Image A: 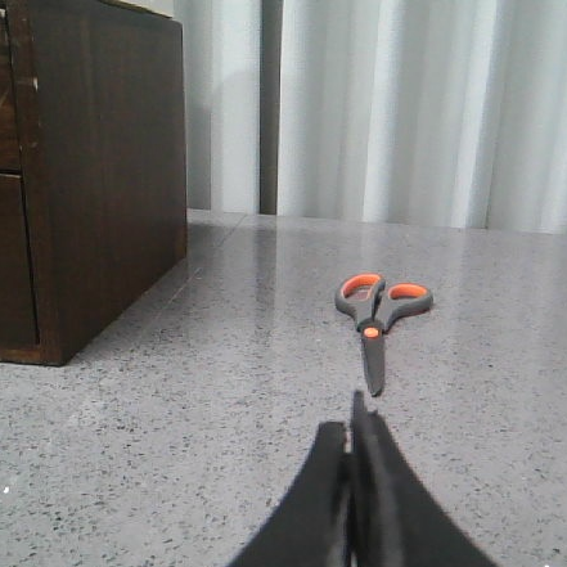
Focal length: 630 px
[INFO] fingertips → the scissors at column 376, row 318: 35 cm.
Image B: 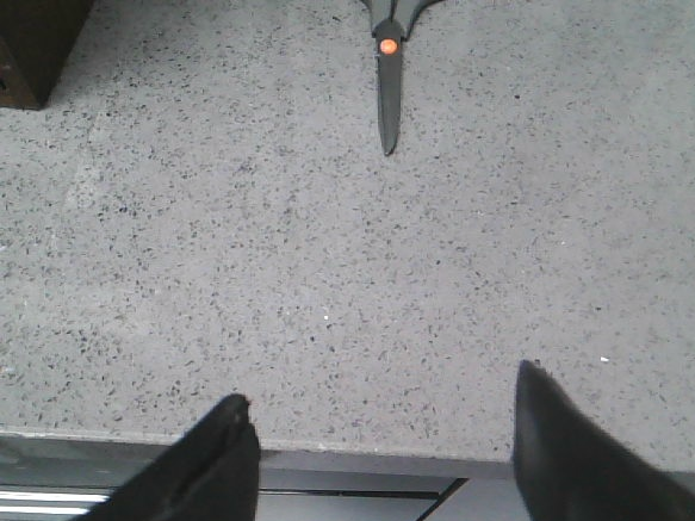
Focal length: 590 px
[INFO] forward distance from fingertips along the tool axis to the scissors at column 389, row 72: 27 cm.
